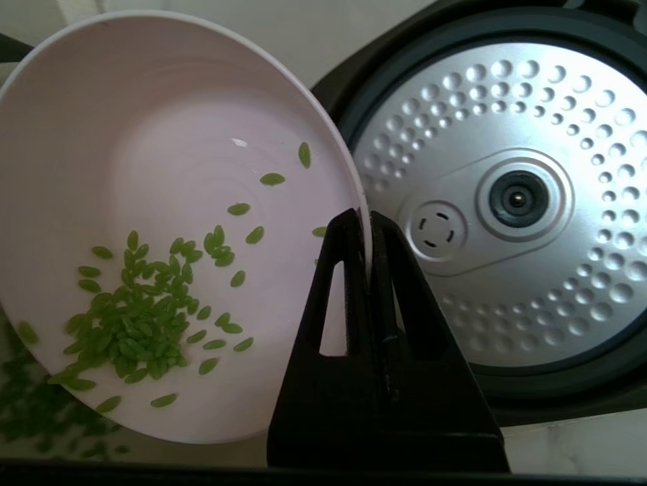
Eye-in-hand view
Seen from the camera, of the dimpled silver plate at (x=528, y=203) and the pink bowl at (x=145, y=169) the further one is the dimpled silver plate.
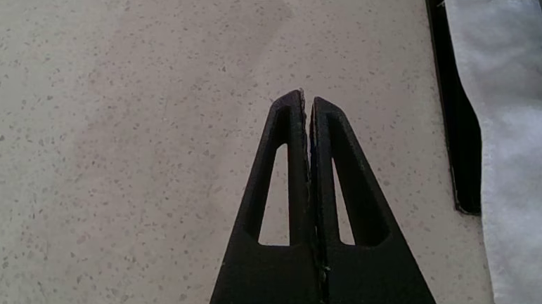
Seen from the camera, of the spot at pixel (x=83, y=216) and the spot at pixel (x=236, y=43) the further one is the spot at pixel (x=236, y=43).
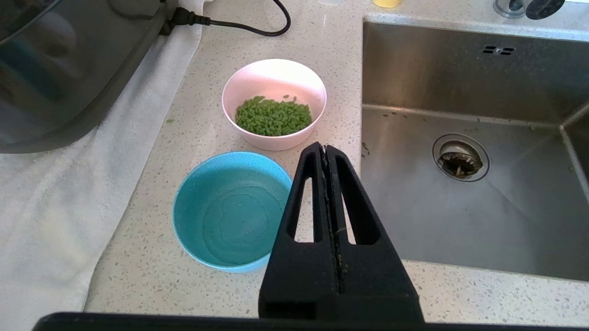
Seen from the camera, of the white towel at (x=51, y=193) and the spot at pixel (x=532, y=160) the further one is the spot at pixel (x=532, y=160).
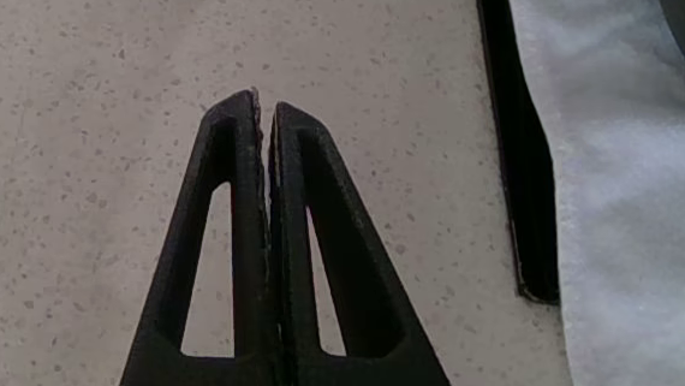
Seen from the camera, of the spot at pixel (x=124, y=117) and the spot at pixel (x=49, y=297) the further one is the spot at pixel (x=124, y=117).
